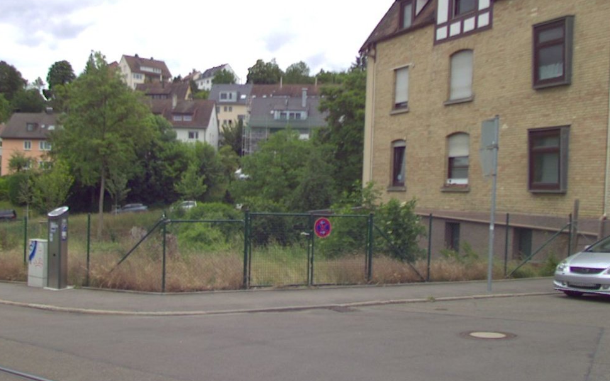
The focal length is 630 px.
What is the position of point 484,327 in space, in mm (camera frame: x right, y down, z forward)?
(2607, 1982, 9614)

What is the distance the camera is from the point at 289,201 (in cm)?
5112

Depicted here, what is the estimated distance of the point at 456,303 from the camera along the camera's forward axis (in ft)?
42.0

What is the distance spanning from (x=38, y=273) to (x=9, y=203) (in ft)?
210

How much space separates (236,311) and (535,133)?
44.1 feet

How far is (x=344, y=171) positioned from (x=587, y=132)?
38858mm

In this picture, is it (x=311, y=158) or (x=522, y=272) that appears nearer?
(x=522, y=272)

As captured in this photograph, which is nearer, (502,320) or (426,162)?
(502,320)

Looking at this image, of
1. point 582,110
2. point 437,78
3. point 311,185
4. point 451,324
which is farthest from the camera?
point 311,185

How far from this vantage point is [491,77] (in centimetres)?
2261

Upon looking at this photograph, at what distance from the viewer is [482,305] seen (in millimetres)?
12523

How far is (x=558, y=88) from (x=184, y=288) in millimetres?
13738

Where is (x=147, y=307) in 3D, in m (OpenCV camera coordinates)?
(-2.77, 1.99, 10.70)

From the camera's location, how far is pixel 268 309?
1105cm

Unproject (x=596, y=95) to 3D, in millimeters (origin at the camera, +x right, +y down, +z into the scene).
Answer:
(8183, -2612, 19192)

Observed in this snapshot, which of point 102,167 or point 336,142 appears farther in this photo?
point 336,142

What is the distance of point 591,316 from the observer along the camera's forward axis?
1106 centimetres

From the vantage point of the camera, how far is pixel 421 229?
57.4ft

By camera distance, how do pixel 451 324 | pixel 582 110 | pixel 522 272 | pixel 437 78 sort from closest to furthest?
1. pixel 451 324
2. pixel 522 272
3. pixel 582 110
4. pixel 437 78

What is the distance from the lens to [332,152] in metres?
55.1

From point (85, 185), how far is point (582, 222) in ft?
175

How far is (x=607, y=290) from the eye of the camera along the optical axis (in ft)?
42.4

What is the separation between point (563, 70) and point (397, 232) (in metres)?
7.18
